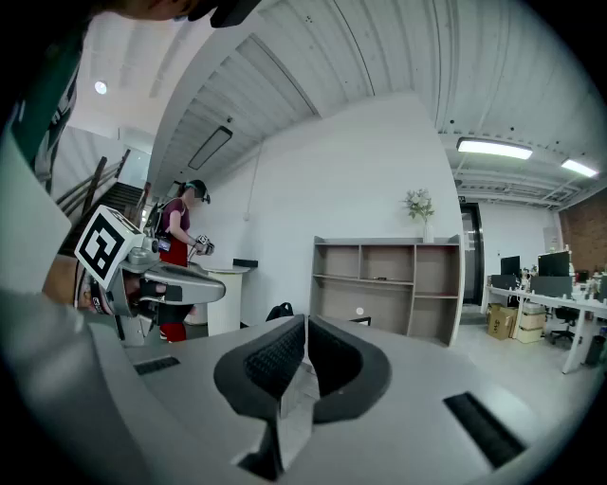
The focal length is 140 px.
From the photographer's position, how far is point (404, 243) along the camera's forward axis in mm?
723

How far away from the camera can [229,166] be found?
2589 millimetres

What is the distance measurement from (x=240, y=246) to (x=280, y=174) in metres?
1.05

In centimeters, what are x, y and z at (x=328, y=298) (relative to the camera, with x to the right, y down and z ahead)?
(18.8, 44.5, 105.9)

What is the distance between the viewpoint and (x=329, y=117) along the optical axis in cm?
139.6

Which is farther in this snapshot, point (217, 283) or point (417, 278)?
point (417, 278)

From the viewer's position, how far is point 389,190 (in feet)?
3.12

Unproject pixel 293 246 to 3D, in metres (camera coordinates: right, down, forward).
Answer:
(-0.101, 0.049, 1.330)

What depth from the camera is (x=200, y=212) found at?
300.6 centimetres

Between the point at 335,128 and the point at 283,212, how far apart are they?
1111 mm

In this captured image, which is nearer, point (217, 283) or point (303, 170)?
point (217, 283)

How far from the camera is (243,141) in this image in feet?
6.99

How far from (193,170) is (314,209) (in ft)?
11.64

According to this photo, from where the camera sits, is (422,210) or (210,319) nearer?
(422,210)

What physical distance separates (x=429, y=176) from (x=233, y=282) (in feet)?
6.09

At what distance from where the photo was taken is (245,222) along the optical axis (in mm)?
1833

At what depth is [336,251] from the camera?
43.00 inches

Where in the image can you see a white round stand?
[228, 294]
